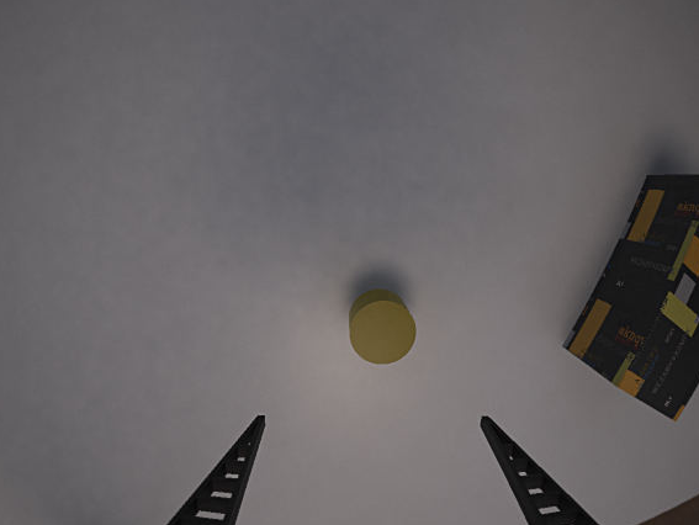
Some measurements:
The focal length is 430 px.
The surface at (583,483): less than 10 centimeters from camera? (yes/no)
No.

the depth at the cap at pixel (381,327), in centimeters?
About 21.5 centimeters.

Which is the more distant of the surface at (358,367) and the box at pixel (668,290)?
The surface at (358,367).

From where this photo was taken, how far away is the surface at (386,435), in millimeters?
About 255 millimeters.

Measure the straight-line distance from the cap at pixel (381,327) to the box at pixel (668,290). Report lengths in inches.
About 6.0 inches.

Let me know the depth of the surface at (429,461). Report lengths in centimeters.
About 25.9 centimeters.

